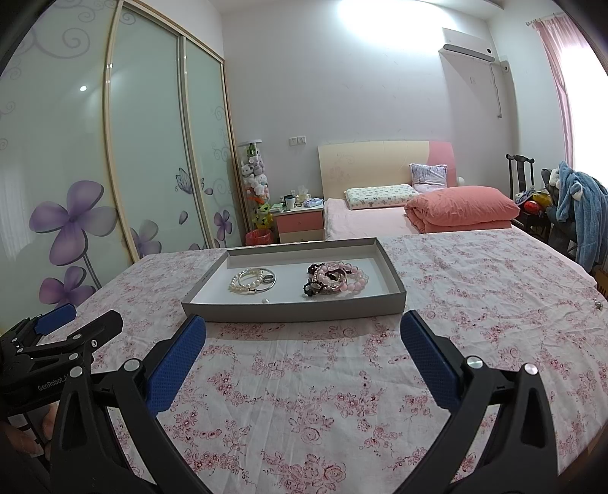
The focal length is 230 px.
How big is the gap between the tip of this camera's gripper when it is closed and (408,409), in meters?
0.149

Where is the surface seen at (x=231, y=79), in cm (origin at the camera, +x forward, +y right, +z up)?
(200.7, -78.8, 182.7)

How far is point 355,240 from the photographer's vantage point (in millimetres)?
471

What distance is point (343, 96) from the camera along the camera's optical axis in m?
2.009

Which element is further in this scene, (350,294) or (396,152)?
(396,152)

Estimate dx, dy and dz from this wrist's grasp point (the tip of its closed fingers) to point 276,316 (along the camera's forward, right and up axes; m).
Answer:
(0.173, -0.037, -0.057)

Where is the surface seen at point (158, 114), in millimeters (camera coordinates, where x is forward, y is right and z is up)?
(1117, -935, 850)

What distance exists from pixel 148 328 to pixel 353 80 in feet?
8.423

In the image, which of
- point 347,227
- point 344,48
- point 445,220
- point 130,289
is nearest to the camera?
point 130,289

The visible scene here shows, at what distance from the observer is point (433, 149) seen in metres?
2.044

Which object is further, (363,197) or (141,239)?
(363,197)

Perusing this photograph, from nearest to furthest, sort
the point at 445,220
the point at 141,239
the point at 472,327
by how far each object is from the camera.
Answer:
the point at 472,327 < the point at 141,239 < the point at 445,220

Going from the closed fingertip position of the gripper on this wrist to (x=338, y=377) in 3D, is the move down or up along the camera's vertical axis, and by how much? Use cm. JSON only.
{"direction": "down", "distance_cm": 9.8}

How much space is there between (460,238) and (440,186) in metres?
1.919

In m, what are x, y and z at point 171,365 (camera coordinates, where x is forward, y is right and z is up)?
(0.069, -0.049, -0.045)

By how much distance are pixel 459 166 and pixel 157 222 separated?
9.482 feet

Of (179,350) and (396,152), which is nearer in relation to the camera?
(179,350)

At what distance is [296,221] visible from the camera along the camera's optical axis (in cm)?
217.4

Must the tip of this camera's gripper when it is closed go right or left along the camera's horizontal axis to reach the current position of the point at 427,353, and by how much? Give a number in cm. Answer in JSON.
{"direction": "right", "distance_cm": 4.7}

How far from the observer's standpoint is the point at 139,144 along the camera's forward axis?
0.986 m

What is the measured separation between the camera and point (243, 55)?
74.21 inches

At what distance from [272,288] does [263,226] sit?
1996mm

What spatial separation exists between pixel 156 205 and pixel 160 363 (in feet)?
4.631

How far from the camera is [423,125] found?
201.6 centimetres

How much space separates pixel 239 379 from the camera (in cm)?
22.2

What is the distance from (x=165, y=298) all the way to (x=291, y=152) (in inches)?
85.39

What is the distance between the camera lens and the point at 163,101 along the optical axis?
1144 millimetres
